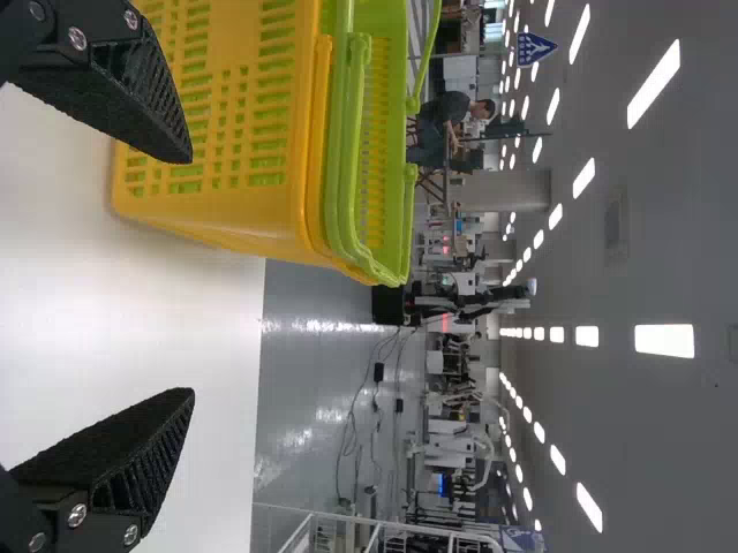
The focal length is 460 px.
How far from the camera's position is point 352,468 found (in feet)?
12.751

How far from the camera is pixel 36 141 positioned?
305mm

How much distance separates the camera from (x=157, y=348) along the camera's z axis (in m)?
0.427

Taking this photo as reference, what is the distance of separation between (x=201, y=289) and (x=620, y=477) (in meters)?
5.611

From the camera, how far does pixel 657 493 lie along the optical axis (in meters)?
4.033

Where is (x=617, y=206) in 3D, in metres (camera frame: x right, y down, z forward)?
(2.696, -0.747, 5.007)

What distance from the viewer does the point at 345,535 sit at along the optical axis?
3.519m

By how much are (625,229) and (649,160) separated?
814 millimetres

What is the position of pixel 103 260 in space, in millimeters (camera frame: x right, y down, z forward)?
(-217, -10, 361)

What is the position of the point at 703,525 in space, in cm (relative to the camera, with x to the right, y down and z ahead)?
(243.6, 187.0, 333.4)

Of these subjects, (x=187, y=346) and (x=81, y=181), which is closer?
(x=81, y=181)

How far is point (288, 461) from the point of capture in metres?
2.545

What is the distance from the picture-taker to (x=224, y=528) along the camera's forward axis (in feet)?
1.814

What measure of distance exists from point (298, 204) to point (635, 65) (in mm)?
5495

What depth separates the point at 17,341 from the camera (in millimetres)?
298

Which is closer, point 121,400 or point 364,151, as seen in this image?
point 121,400

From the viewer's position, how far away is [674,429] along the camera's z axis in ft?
12.383

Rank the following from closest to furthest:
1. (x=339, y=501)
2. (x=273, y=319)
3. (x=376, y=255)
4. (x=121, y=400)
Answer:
(x=121, y=400) → (x=376, y=255) → (x=273, y=319) → (x=339, y=501)

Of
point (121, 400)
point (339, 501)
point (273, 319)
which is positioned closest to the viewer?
point (121, 400)

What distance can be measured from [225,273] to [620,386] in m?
5.332

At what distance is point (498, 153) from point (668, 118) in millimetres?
3840

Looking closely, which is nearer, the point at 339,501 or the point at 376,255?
the point at 376,255

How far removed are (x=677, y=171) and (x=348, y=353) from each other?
3134 millimetres
